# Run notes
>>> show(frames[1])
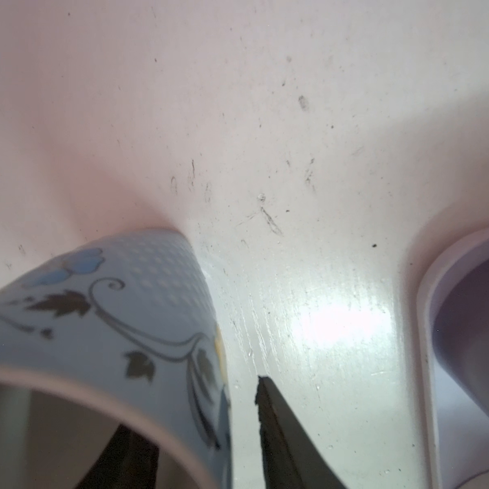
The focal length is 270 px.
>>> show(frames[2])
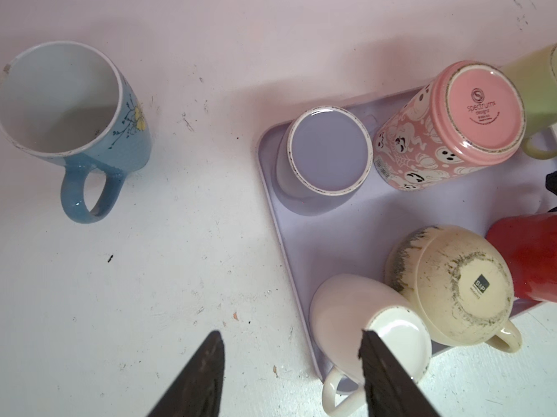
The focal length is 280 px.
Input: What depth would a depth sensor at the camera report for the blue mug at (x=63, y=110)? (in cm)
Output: About 24.4 cm.
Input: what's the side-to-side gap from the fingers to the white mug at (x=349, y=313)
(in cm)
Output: Estimate: 4.6 cm right.
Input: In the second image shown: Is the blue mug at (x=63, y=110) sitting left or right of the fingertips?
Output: From what I can see, left.
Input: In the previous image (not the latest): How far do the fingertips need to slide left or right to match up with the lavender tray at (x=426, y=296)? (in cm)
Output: Best guess: 11.5 cm right.
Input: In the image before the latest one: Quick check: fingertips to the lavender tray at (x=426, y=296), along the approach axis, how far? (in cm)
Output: Roughly 5.3 cm ahead of the tips.
